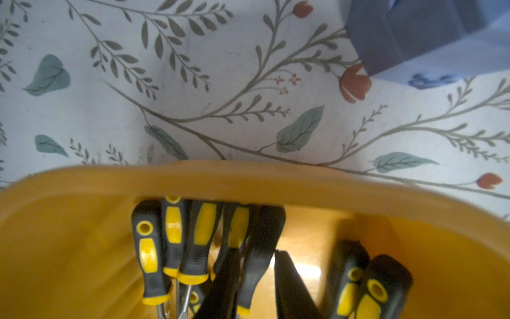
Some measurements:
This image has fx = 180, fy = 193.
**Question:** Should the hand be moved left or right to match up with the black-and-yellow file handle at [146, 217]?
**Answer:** left

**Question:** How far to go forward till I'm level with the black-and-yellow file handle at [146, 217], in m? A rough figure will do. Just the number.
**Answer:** 0.01

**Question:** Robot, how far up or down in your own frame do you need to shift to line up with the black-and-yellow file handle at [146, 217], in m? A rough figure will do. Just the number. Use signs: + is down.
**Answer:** -0.02

